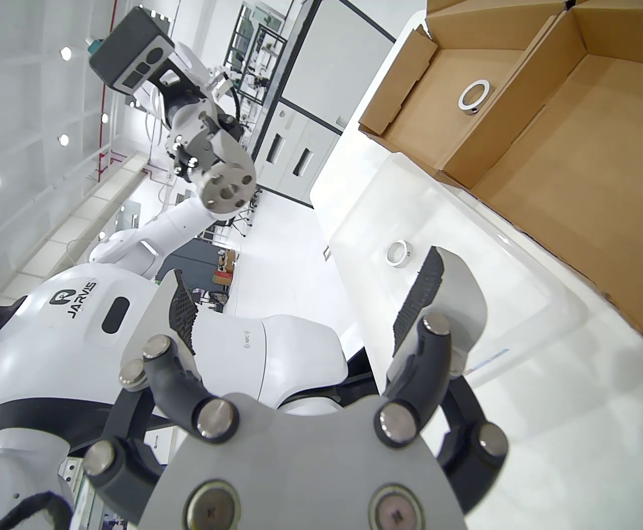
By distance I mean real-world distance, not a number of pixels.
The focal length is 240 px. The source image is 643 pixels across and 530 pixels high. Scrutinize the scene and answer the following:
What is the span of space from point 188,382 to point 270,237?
381.2 cm

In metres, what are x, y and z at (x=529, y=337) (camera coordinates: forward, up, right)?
(0.233, -0.086, 0.229)

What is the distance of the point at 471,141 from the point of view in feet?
0.949

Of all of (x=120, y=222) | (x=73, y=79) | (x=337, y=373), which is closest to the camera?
(x=337, y=373)

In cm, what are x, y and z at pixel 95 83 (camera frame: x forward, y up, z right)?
(447.8, 341.7, -423.3)

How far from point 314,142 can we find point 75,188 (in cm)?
642.1

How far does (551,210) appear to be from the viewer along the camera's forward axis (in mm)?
240

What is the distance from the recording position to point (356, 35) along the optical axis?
0.820 m

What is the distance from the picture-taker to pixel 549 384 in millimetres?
207

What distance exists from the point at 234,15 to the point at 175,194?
4.108 m

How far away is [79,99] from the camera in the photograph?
13.934 feet

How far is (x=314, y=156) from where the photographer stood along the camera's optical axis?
1033 mm

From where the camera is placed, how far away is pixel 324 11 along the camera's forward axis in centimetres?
77.0

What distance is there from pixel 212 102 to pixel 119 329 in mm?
356

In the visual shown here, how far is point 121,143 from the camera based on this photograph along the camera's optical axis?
564.4 centimetres

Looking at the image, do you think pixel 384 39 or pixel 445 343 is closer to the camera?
pixel 445 343

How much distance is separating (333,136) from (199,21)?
20.590 ft

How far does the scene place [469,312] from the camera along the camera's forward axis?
75 mm

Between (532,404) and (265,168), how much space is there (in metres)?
1.026

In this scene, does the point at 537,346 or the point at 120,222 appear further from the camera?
the point at 120,222

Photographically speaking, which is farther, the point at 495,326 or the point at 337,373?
the point at 337,373

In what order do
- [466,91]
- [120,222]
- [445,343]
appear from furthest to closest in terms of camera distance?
[120,222] > [466,91] > [445,343]

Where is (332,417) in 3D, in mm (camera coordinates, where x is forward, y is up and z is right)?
(57, -40, 6)
